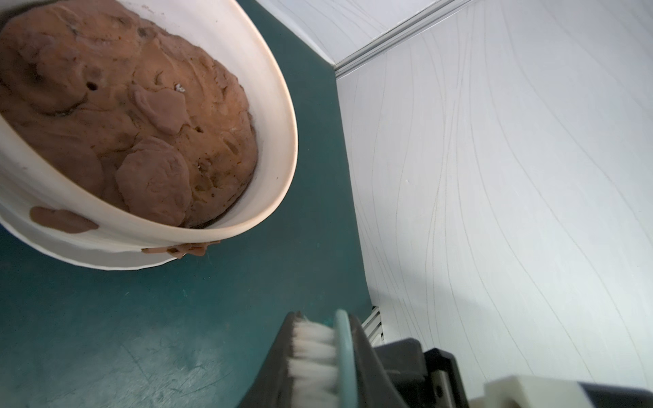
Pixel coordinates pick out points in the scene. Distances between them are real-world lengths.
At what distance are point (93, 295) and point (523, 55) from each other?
2.611 feet

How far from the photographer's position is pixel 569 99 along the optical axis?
1.471ft

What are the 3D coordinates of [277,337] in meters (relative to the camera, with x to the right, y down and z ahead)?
(-0.016, 0.045, 0.079)

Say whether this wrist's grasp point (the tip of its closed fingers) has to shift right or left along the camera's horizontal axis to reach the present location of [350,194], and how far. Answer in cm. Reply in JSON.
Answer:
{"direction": "right", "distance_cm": 7.6}

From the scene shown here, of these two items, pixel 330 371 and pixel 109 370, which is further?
pixel 109 370

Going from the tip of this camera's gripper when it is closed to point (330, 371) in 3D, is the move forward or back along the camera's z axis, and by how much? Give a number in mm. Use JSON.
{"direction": "back", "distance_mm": 24}

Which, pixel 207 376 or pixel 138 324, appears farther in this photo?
pixel 207 376

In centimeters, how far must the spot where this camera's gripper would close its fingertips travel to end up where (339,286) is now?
46.5

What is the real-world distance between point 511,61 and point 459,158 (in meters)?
0.216

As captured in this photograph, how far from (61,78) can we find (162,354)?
0.831 feet

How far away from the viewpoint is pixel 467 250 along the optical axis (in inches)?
21.03

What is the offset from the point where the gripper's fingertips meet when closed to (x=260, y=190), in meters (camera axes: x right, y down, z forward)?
(-0.063, -0.058, 0.132)

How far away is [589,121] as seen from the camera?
43.2cm

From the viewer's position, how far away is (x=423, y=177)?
592 millimetres

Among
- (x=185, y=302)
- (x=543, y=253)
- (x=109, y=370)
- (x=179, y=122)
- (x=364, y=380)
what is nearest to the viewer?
(x=364, y=380)

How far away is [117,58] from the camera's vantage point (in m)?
0.166

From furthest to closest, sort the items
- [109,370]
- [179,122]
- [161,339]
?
[161,339], [109,370], [179,122]

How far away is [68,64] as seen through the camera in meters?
0.145

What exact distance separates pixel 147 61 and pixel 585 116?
69.1 cm

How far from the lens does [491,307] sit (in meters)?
0.507

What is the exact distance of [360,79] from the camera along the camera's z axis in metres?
0.702

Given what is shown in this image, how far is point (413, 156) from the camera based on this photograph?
60.7 cm

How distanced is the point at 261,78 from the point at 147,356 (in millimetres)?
295

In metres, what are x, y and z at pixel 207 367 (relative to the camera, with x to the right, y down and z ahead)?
(-0.144, 0.196, 0.283)

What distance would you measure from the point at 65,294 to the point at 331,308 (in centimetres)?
41.0

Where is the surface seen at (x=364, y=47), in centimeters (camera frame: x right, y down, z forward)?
(11.7, -40.5, 65.4)
